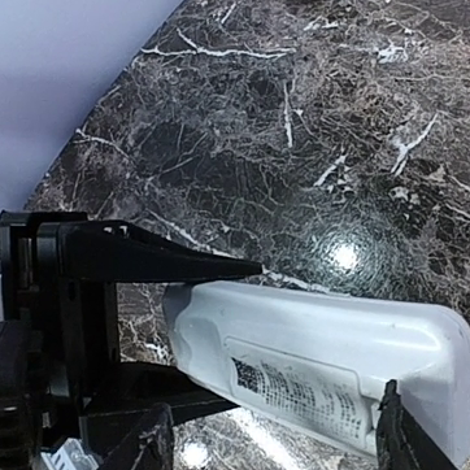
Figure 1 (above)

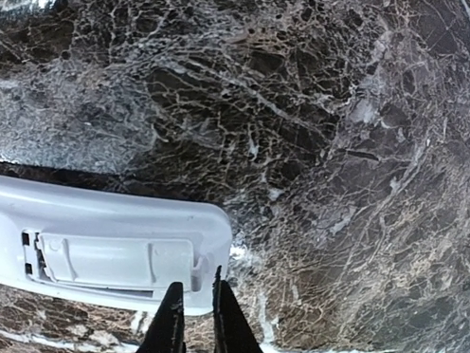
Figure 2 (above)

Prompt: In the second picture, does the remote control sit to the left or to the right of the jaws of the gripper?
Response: Left

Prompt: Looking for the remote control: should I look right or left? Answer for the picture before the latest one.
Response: Right

